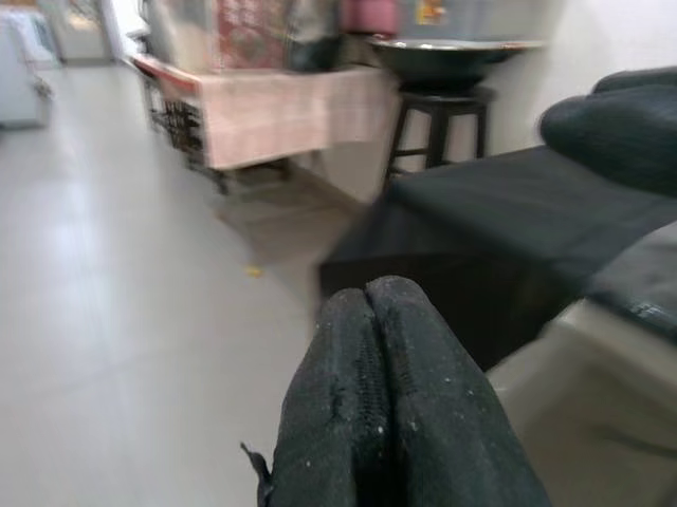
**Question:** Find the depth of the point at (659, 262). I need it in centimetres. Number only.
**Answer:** 32.0

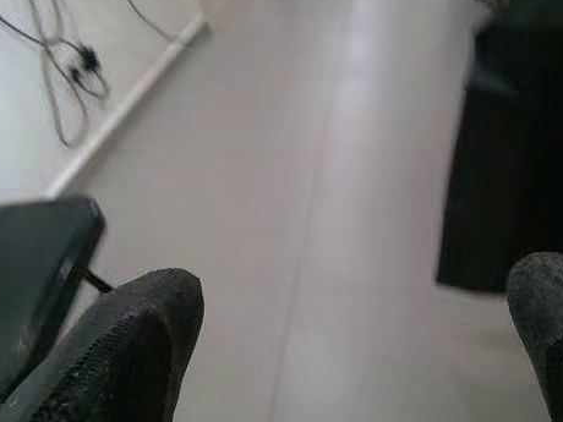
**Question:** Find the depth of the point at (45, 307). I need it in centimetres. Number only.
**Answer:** 65.1

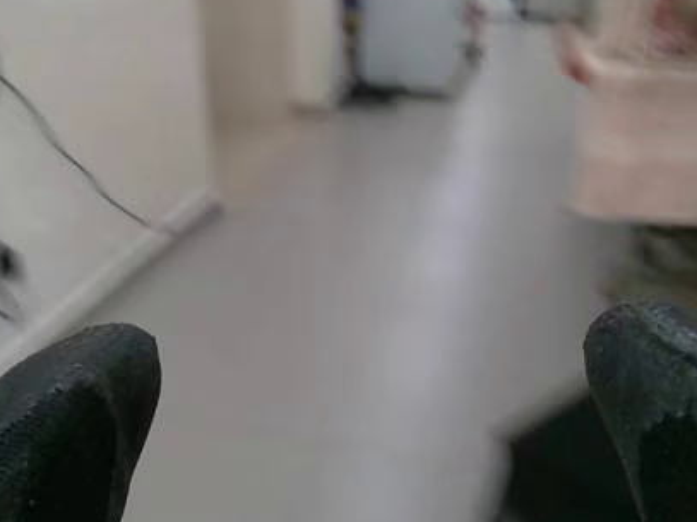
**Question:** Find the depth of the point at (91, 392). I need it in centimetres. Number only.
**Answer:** 7.9

